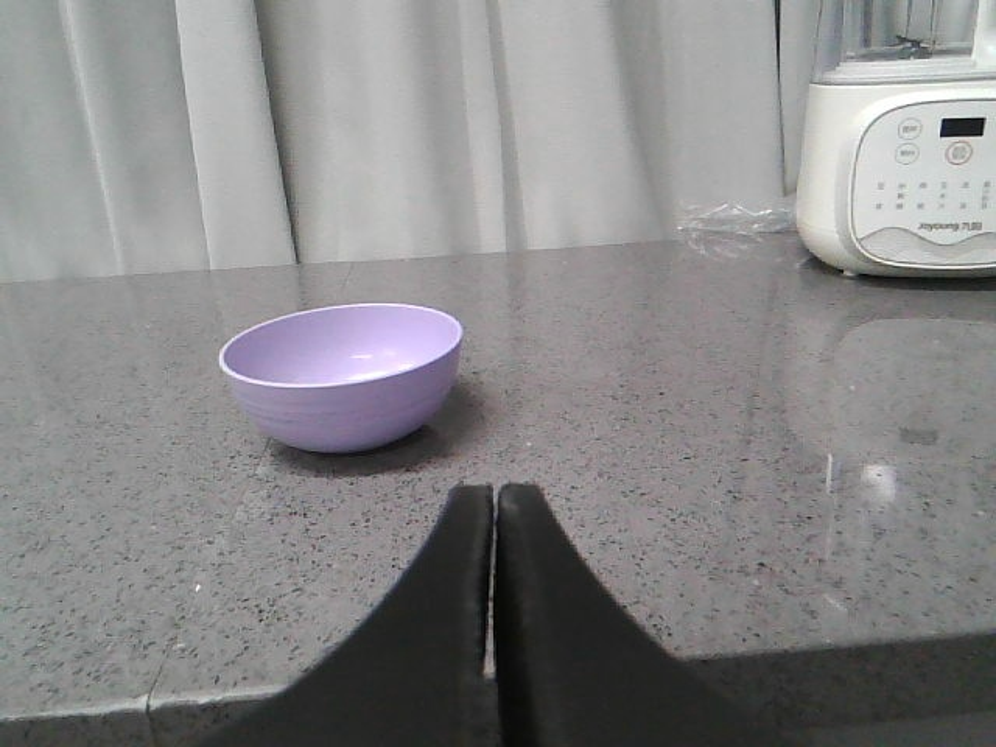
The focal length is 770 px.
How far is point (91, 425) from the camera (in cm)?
48.3
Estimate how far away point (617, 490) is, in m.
0.378
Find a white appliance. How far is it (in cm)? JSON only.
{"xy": [897, 175], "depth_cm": 61.8}
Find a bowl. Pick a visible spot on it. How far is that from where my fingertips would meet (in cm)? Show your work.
Where the fingertips would meet: pixel (496, 543), depth ≈ 12.0 cm
Bowl: pixel (330, 400), depth ≈ 37.4 cm
Ahead = object depth − fingertip depth = 37.4 − 12.0 = 25.4 cm
Right of the fingertips ≈ -8.0 cm
Down from the fingertips ≈ -0.6 cm
Straight-line distance = √(ahead² + right² + down²) = √(25.4² + (-8.0)² + (-0.6)²) = 26.6 cm
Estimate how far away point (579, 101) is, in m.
0.833
